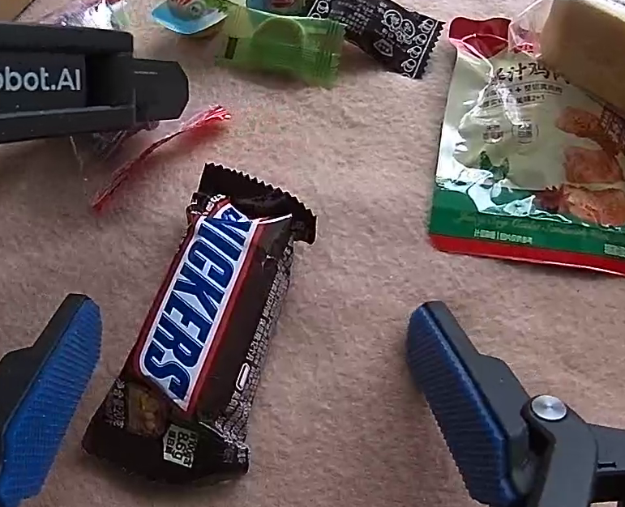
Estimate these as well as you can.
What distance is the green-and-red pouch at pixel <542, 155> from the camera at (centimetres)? Approx. 13.9 cm.
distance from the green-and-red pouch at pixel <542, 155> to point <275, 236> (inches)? Approx. 3.4 in.
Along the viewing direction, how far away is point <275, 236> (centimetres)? Approx. 11.9 cm.
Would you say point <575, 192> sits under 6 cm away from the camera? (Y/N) N.
